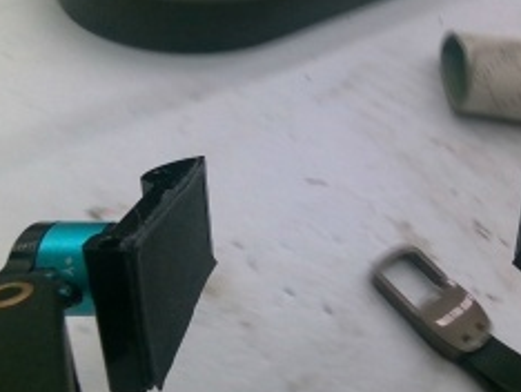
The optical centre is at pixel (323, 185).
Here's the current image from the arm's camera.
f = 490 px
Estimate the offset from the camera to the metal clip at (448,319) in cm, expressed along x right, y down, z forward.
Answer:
4.1, 4.4, 15.9
